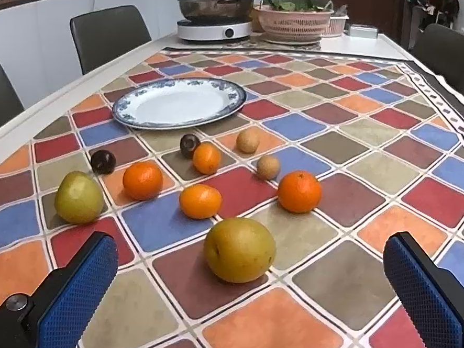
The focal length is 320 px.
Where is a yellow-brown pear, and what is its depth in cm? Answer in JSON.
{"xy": [240, 250], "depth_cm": 19.8}
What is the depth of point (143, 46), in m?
0.968
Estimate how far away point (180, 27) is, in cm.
94.8
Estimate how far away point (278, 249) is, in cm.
24.6
